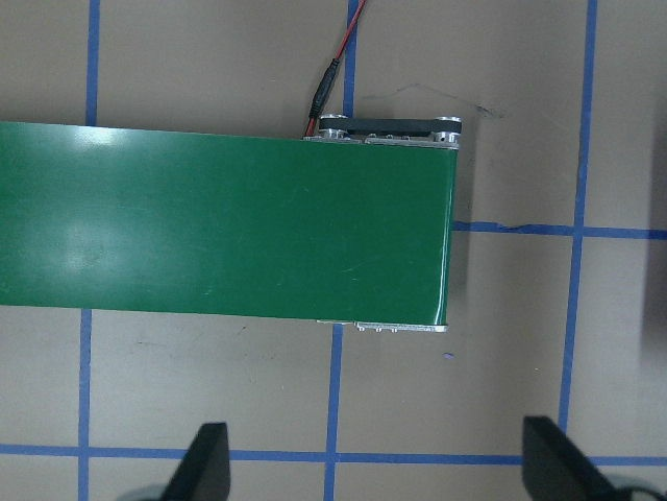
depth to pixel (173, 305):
40.3 cm
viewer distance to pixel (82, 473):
47.5 cm
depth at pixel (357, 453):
48.8 cm
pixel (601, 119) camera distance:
48.0 cm
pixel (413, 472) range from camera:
49.3 cm
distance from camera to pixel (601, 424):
50.1 cm
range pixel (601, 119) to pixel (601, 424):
31.3 cm
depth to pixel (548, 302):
48.9 cm
